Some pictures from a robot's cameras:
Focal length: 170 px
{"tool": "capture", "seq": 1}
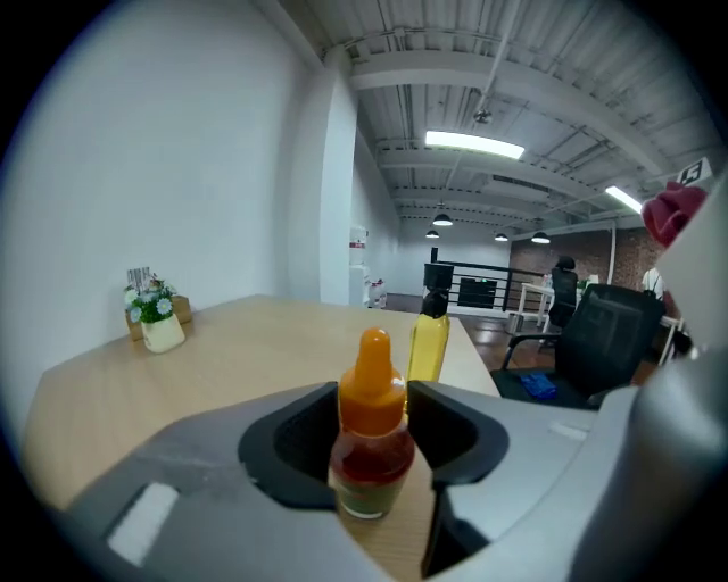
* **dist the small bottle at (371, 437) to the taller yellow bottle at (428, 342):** 0.4ft
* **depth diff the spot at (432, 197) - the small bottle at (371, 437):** 12.0ft
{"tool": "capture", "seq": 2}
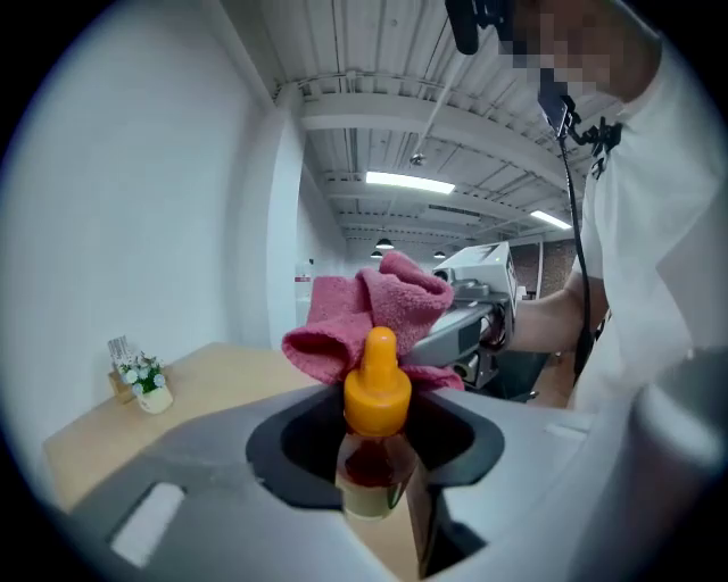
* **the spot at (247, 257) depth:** 3.5ft
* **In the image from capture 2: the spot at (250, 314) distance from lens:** 3.6ft
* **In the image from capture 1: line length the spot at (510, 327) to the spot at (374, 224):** 9.0ft
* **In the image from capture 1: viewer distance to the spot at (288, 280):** 3.7ft
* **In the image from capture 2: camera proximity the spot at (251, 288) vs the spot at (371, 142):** The spot at (251, 288)
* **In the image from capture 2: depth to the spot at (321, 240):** 10.4ft
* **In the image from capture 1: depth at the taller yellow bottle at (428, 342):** 0.6ft
